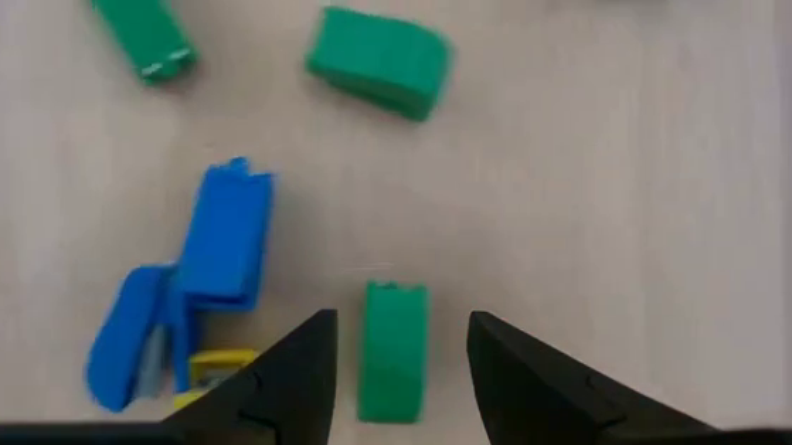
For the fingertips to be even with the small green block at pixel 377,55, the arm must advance 3.5 centimetres.
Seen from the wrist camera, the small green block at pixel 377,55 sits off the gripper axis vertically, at 6.3 centimetres up.
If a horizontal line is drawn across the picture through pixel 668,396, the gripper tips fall above it.
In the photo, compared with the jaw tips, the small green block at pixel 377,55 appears higher.
